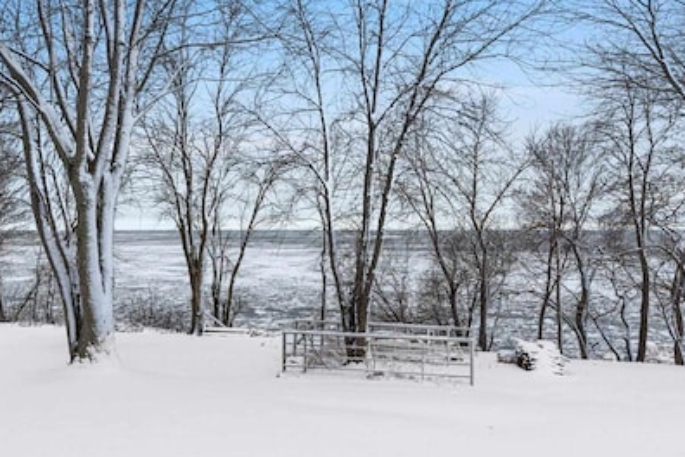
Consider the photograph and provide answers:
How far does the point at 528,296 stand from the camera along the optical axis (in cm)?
3731

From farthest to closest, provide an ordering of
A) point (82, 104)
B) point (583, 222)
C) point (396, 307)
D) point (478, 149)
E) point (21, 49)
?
1. point (396, 307)
2. point (583, 222)
3. point (478, 149)
4. point (21, 49)
5. point (82, 104)

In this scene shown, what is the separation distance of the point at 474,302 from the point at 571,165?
259 inches

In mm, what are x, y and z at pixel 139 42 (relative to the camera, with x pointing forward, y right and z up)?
(8091, -2878, 2636)

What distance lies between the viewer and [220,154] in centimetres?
1949

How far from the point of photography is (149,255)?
74.9m

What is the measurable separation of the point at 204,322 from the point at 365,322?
10.2 metres

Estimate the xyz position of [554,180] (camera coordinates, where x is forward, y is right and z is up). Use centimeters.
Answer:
(2320, 785, 177)

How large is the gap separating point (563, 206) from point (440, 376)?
51.7ft

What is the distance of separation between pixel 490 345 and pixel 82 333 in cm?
2026

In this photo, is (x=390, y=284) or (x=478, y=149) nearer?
(x=478, y=149)

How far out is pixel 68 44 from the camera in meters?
8.00

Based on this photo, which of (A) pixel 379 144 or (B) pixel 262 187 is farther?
(B) pixel 262 187

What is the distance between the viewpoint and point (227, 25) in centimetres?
931

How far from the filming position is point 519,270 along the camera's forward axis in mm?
29572

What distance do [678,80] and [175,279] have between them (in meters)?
39.5

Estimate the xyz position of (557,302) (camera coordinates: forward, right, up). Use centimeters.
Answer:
(2209, 762, -265)

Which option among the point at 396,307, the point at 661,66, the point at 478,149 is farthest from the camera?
the point at 396,307

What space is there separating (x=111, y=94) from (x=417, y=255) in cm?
3270

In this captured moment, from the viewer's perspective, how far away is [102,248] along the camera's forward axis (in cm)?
737

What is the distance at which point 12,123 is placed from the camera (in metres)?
9.58

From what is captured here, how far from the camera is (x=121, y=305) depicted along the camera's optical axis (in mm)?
29122

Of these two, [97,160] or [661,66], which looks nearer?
[97,160]
